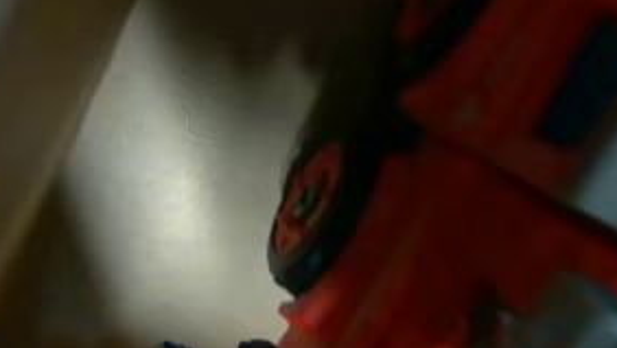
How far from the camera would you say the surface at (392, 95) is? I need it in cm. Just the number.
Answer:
11.9
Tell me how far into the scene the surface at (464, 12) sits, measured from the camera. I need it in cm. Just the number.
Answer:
10.8
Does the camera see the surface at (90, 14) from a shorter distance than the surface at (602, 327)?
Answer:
no
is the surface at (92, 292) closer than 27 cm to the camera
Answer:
yes
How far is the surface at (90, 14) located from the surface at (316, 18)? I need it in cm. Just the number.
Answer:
4.4
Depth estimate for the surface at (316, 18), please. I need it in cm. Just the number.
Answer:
13.8
